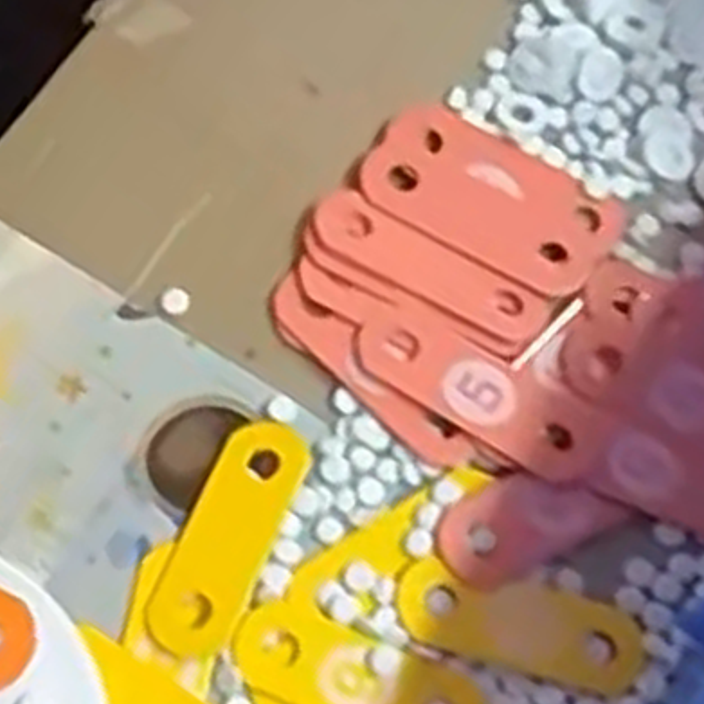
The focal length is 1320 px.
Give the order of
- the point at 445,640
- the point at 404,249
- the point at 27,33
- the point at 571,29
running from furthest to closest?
the point at 27,33 > the point at 571,29 > the point at 404,249 > the point at 445,640

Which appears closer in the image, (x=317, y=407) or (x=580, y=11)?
(x=317, y=407)

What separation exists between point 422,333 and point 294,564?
72 millimetres

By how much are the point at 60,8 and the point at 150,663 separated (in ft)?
1.502

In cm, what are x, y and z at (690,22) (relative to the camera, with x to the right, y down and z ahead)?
(10.0, -9.8, 41.1)

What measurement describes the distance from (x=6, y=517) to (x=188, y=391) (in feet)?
0.191

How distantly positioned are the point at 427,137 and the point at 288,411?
93 mm

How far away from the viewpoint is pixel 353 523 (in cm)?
34.1

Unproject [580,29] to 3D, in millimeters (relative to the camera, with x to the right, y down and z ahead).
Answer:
(67, -96, 407)

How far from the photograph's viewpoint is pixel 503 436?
1.143 feet

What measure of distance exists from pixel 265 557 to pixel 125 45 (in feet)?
0.522

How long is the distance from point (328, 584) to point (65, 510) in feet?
0.231

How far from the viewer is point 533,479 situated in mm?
348

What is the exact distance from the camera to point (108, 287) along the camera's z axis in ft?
1.173

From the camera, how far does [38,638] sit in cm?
28.4

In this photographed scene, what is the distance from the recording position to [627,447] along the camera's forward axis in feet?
1.171

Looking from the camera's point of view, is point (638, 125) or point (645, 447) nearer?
point (645, 447)

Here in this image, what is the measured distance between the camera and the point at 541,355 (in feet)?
1.190

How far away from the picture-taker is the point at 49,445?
1.111 feet

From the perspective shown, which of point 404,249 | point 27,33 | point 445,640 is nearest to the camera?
point 445,640

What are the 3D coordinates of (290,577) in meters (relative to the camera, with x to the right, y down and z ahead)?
(-0.016, 0.057, 0.332)

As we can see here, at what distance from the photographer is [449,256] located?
1.212ft
